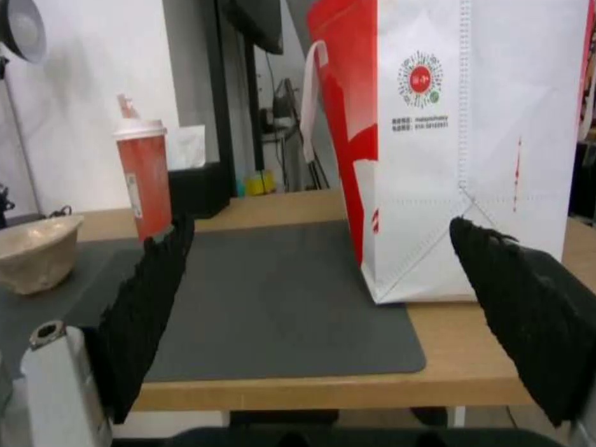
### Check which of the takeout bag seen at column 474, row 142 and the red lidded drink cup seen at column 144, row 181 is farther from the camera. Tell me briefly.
The red lidded drink cup lies farther out.

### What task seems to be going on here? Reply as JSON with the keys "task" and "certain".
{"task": "a gripper with open fingers is over a table, possibly about to pick up or move one of the items on it", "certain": false}

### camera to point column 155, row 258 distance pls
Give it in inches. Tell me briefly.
Somewhere near 3.7 inches.

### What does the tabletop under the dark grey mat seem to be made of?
It seems to be made of light-coloured wood or a wood-look material.

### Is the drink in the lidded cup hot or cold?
I can't tell the drink's temperature from the photo.

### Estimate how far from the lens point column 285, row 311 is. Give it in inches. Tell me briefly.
About 15.6 inches from the camera.

